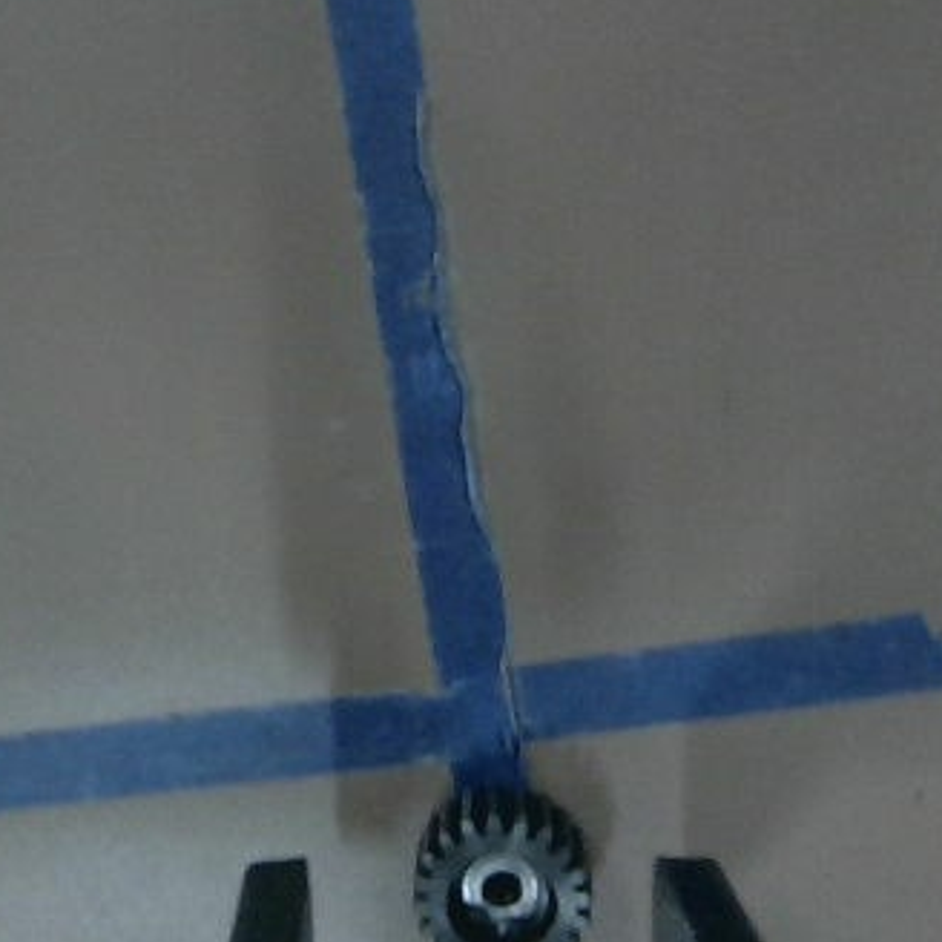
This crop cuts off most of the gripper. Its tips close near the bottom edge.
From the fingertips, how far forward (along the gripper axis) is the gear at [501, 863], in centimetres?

0.6 centimetres.

